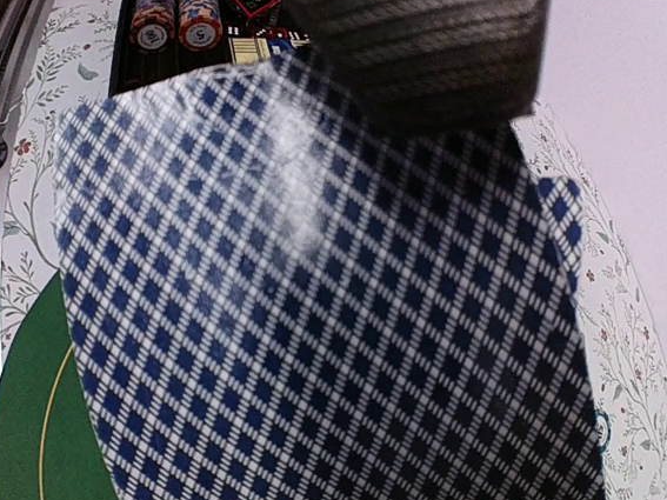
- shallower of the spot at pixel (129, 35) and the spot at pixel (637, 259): the spot at pixel (129, 35)
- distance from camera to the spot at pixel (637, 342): 406 millimeters
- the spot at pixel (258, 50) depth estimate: 321 millimeters
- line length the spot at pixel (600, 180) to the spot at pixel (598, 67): 176 millimeters
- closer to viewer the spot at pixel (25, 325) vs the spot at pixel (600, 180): the spot at pixel (25, 325)
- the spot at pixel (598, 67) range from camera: 475 millimeters
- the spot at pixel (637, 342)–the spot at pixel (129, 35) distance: 655 millimeters
